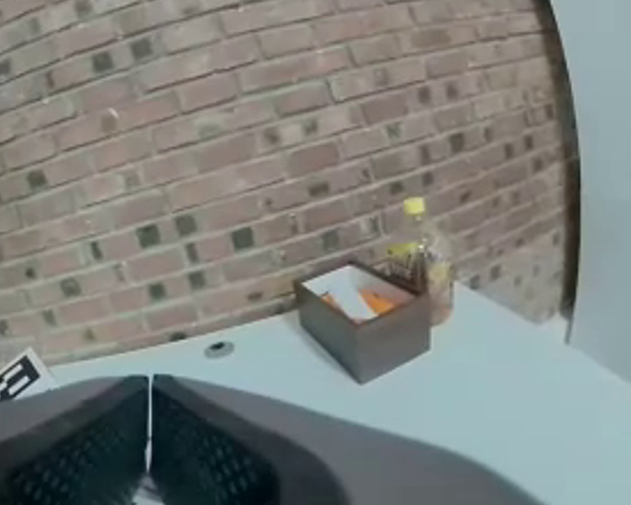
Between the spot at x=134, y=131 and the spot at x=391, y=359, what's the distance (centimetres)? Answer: ~57.3 centimetres.
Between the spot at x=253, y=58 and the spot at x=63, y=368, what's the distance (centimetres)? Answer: ~76.2 centimetres.
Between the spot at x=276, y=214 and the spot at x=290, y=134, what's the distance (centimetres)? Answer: ~16.1 centimetres.
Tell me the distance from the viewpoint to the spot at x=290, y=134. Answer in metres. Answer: ~0.671 metres.
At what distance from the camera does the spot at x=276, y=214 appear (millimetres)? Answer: ~704 millimetres.
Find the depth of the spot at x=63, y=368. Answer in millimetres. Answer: ~592 millimetres.
